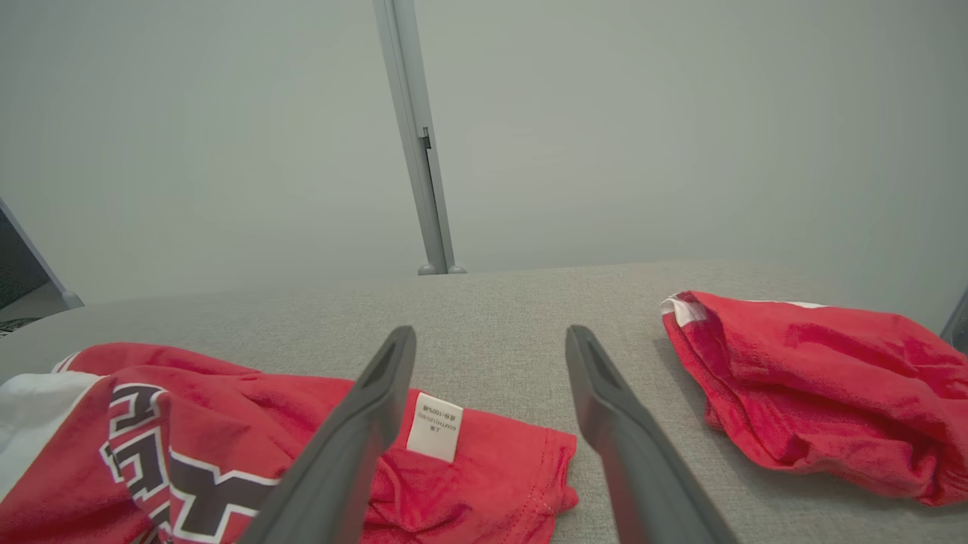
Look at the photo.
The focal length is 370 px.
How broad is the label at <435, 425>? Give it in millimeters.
24 millimeters
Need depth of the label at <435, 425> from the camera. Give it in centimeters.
18.6 centimeters
